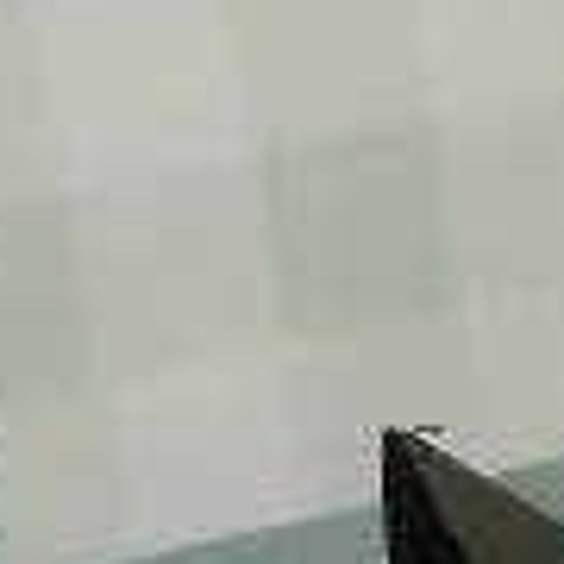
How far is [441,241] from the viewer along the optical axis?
321 millimetres

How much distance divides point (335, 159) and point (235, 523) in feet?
0.261

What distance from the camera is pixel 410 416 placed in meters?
0.326

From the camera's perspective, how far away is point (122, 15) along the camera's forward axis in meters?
0.296

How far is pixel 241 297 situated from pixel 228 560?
57mm

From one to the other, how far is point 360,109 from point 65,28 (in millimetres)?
63

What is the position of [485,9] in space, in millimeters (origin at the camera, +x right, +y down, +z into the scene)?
(42, -57, 315)

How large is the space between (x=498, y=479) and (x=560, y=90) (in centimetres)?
8.6

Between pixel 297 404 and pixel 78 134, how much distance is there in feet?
0.241

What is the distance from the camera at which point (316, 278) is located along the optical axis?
12.42 inches

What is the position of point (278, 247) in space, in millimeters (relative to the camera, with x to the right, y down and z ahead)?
(-1, -7, 312)

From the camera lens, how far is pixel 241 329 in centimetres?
31.3

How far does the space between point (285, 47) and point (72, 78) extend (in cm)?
4.4

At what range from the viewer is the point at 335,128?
31.1 centimetres

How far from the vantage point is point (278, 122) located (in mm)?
308

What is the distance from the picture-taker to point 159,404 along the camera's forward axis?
0.311 meters

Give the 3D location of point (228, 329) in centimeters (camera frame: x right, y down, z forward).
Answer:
(-1.1, 1.0, 31.3)

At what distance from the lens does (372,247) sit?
1.042 feet
